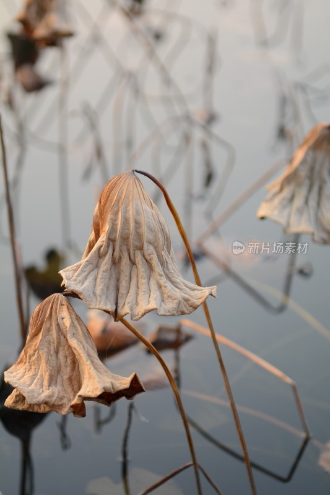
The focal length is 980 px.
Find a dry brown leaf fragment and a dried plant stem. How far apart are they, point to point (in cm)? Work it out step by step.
Dry brown leaf fragment: at (132, 258), depth ≈ 127.1 cm
Dried plant stem: at (211, 328), depth ≈ 141.6 cm
Gap in the image plane ≈ 15.1 cm
Depth gap = 141.6 - 127.1 = 14.5 cm
Distance = √(gap in the image plane² + depth gap²) = √(15.1² + 14.5²) = 20.9 cm
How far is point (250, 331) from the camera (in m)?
2.078
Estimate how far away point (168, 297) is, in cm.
124.4
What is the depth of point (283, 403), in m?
1.838
